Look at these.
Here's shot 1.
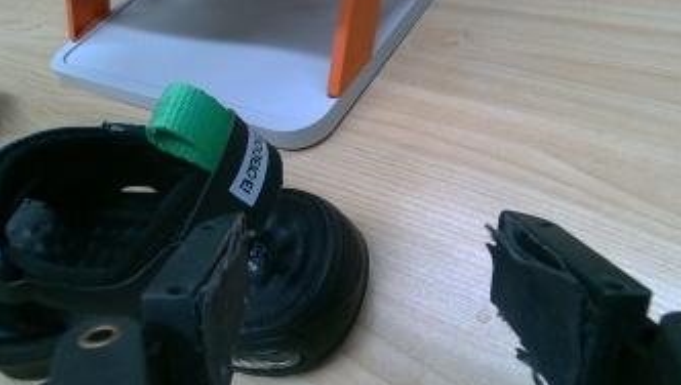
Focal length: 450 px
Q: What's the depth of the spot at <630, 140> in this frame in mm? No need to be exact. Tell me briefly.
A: It's 197 mm away.
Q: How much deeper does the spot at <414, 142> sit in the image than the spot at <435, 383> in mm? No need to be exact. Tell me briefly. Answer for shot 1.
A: by 70 mm
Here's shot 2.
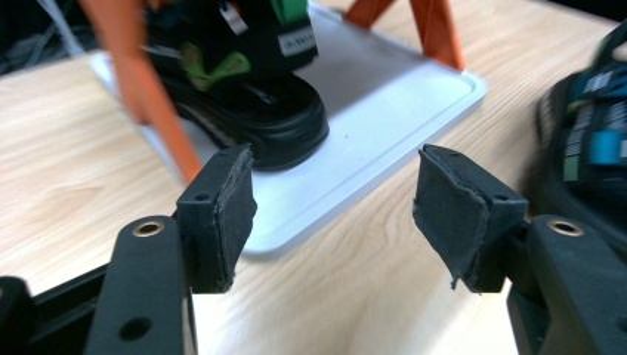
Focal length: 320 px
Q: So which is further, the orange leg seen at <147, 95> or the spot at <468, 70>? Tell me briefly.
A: The spot at <468, 70> lies farther out.
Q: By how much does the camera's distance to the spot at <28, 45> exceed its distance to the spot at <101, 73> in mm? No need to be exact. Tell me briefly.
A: The gap is 1209 mm.
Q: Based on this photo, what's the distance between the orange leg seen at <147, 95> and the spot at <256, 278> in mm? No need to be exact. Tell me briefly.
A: ~104 mm
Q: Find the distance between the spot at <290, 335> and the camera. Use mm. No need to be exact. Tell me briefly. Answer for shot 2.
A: Approximately 149 mm.
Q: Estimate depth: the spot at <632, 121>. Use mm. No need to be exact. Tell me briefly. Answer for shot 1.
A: It's roughly 203 mm from the lens.
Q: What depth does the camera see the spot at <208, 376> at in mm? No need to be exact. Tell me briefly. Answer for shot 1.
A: Roughly 69 mm.
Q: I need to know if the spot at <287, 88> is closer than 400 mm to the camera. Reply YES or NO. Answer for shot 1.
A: YES.
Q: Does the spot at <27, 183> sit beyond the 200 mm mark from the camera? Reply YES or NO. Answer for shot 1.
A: NO.
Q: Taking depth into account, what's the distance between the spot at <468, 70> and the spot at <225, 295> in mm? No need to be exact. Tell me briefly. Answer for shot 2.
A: roughly 293 mm
